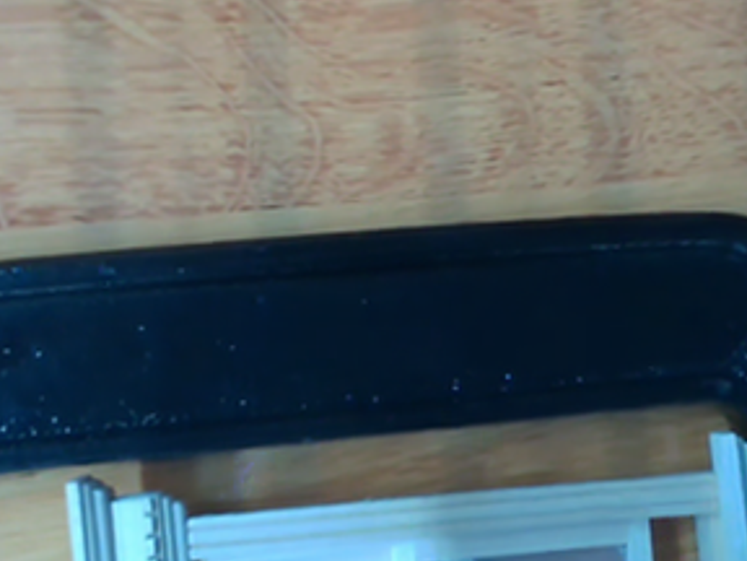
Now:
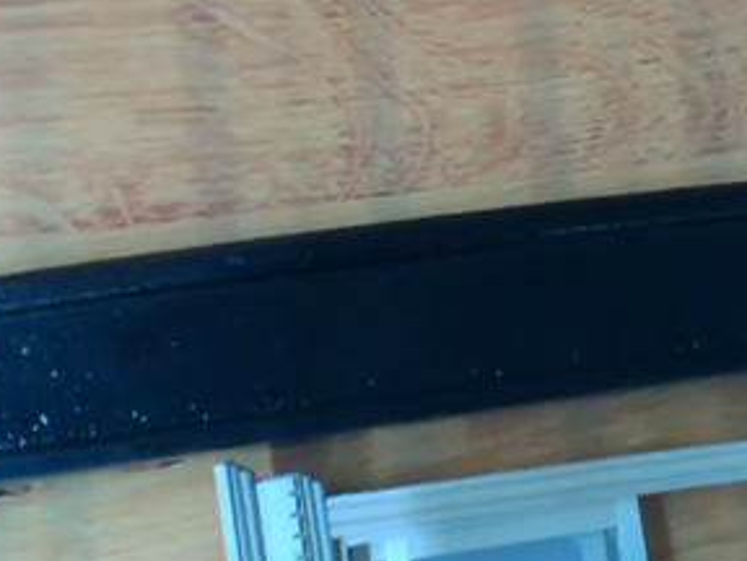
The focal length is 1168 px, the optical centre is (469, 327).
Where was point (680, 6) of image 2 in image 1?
[588, 27]
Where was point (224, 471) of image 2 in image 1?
[76, 489]
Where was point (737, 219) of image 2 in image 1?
[630, 252]
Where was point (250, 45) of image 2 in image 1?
[139, 47]
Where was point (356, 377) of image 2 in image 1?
[226, 396]
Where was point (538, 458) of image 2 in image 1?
[415, 484]
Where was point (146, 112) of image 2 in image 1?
[27, 112]
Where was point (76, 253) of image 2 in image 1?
out of view
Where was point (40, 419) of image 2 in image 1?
out of view
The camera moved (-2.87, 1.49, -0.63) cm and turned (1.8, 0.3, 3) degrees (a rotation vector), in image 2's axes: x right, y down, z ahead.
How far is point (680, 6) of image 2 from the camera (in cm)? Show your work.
Same point in image 1: (588, 27)
Lens distortion: small
Without the rotation = (588, 27) rotated by (-1.8, -0.3, -3) degrees = (566, 60)
Shift in x = 566 - 680 = -114 px
Pixels from centre = 566 - 469 = 97 px
Depth = (focal length · move right - pixels from centre · move ahead) / shift = (1168 · (-2.87) - 97 · (-0.63)) / (-114) = (-3352.16 - (-61.11)) / (-114) = -3291.05 / (-114) = 28.9 cm
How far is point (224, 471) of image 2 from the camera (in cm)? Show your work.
Same point in image 1: (76, 489)
Lens distortion: small
Without the rotation = (76, 489) rotated by (-1.8, -0.3, -3) degrees = (77, 548)
Shift in x = 77 - 224 = -147 px
Pixels from centre = 77 - 469 = -392 px
Depth = (focal length · move right - pixels from centre · move ahead) / shift = (1168 · (-2.87) - (-392) · (-0.63)) / (-147) = (-3352.16 - 246.96) / (-147) = -3599.12 / (-147) = 24.5 cm
